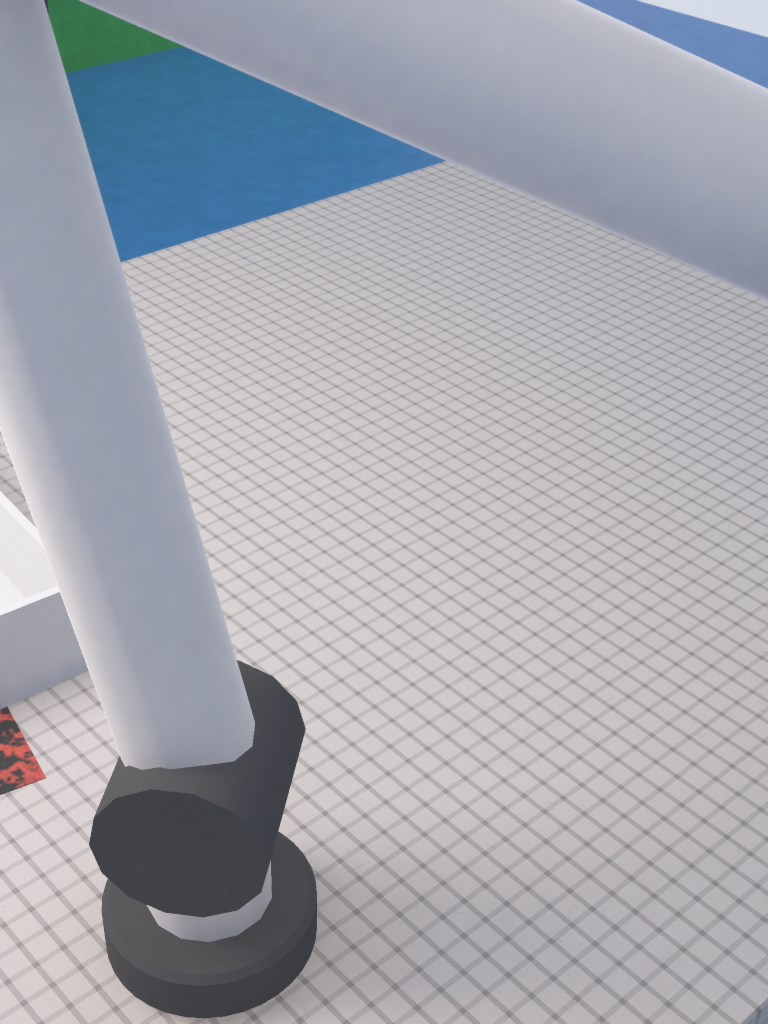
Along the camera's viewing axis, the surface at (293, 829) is 853 mm out.
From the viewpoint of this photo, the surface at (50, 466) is 580 mm away.
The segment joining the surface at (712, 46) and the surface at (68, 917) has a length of 4830 mm.
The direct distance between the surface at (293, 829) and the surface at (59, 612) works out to 215 mm.
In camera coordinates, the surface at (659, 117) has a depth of 483 mm.
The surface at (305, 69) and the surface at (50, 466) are 198 mm apart.
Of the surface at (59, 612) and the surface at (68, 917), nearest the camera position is the surface at (68, 917).
